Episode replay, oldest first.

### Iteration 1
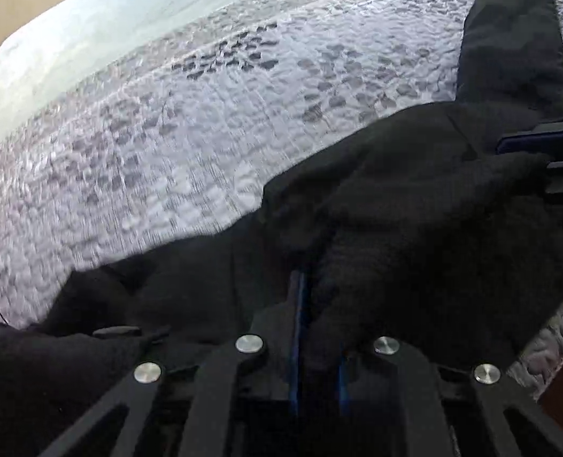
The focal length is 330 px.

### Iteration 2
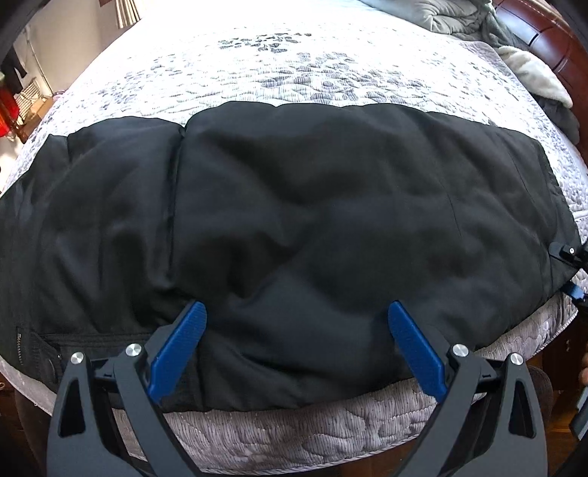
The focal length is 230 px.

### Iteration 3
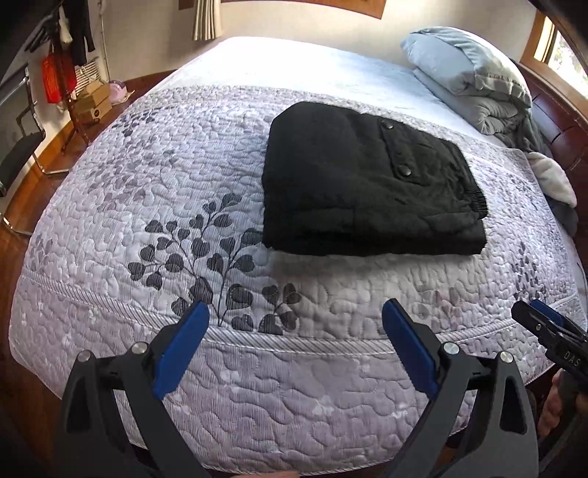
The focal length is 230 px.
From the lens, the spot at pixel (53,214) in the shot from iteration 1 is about thirty-six centimetres away.
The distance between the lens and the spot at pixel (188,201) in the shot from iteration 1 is thirty-three centimetres.
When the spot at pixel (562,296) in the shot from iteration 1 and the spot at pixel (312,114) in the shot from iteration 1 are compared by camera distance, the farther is the spot at pixel (312,114) in the shot from iteration 1.
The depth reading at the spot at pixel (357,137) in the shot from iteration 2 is fourteen centimetres.
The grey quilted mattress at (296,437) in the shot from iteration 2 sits eleven centimetres from the camera.
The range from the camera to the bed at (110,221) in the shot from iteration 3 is twenty-five centimetres.
